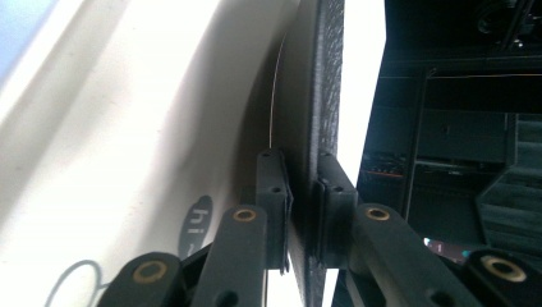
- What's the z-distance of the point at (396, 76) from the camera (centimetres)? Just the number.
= 139.8
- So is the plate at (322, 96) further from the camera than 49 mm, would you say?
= yes
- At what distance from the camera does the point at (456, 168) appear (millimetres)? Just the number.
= 1794
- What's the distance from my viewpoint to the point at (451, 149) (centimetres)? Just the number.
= 139.4
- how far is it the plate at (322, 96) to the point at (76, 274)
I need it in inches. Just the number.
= 3.5
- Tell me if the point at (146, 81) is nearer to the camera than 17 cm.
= yes
